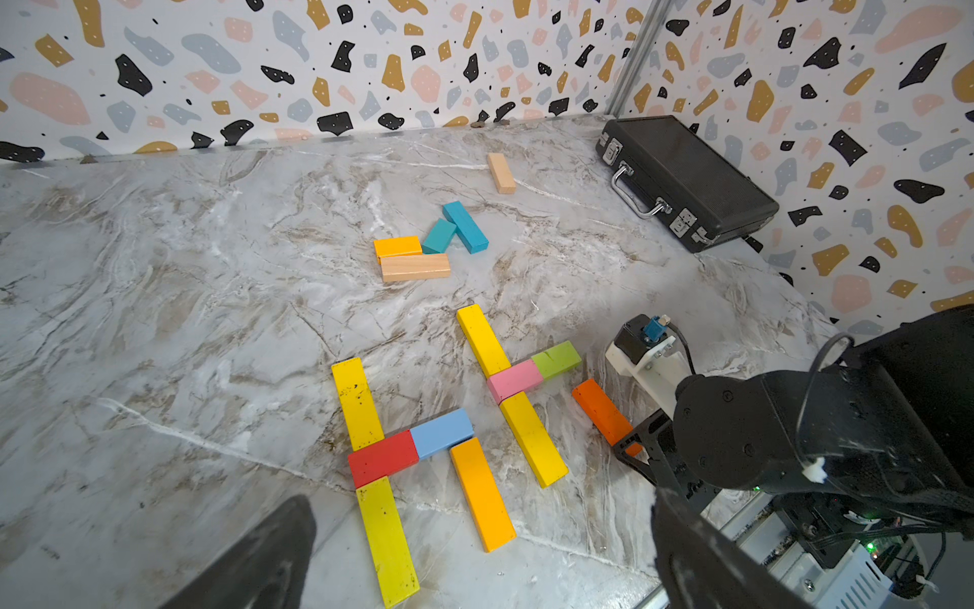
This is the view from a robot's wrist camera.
| the red block at pixel (390, 455) lateral displacement from the jaws | 0.08 m to the left. |
| the short light-blue block at pixel (468, 231) left or right of hand | Left. |
| fingertip plane to the red block at pixel (390, 455) | 0.17 m. |
| gripper advance needed to reach the short light-blue block at pixel (468, 231) | 0.44 m. |
